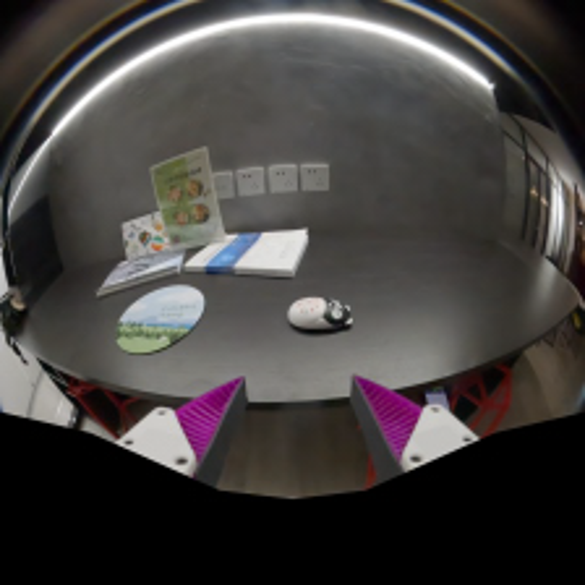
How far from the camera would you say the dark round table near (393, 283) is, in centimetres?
47.2

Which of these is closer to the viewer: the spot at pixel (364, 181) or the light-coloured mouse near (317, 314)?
light-coloured mouse near (317, 314)

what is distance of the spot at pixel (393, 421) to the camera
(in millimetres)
92

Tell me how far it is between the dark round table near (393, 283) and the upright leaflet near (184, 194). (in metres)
0.642

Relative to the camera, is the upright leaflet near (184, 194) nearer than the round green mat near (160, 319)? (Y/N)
N

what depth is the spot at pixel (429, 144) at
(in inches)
22.9

